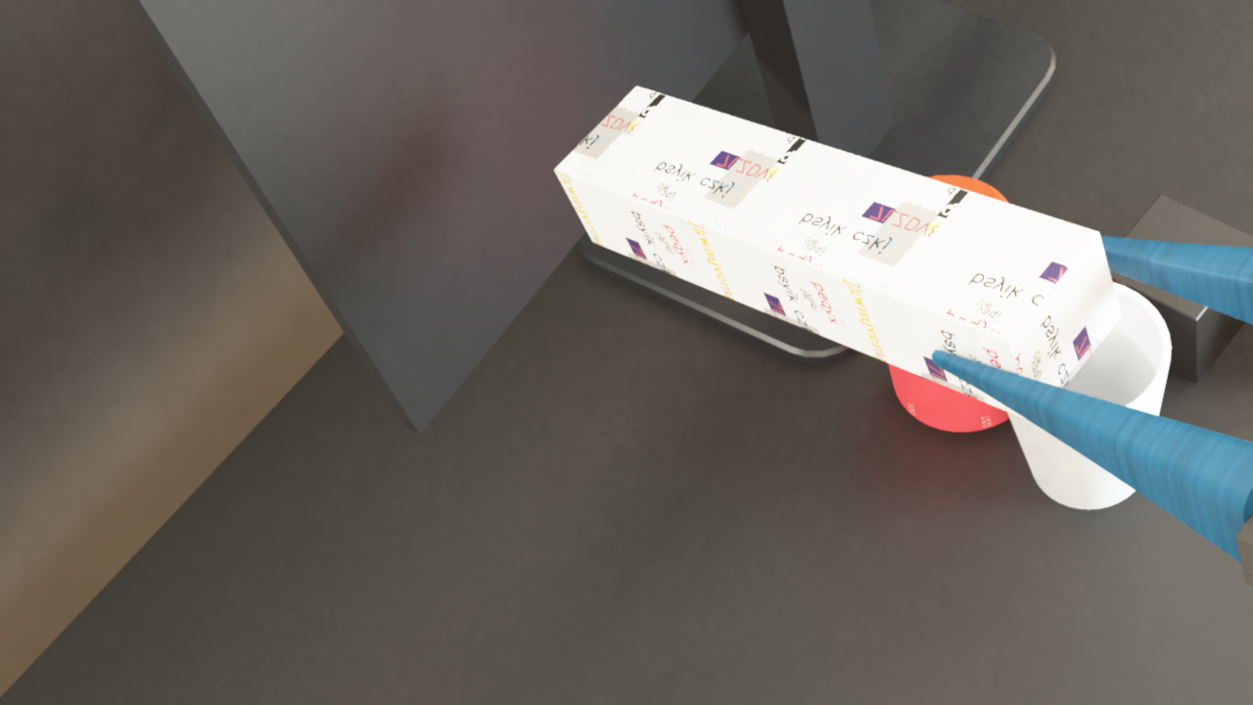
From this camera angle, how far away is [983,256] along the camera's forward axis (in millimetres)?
515

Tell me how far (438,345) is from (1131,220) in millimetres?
341

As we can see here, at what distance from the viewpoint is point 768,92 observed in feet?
2.784

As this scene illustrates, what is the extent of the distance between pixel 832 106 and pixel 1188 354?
19.8 centimetres

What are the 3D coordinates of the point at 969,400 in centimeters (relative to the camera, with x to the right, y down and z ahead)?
(14.7, 2.1, 78.6)

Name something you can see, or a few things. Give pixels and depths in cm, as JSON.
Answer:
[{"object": "box", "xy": [843, 243], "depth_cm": 53.9}]

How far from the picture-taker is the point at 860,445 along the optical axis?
82.3 cm

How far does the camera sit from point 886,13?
0.954 m

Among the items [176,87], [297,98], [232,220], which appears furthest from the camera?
[232,220]

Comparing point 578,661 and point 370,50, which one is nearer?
point 370,50

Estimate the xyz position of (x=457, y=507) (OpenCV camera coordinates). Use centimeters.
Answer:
(-7.9, 7.3, 85.8)

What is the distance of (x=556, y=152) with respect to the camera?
2.427ft

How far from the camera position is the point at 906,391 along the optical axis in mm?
802

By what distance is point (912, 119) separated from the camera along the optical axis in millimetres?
909

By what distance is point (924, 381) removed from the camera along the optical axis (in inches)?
30.77

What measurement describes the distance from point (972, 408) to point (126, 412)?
1.398 ft

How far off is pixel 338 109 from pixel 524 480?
10.82 inches

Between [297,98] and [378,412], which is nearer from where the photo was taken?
[297,98]
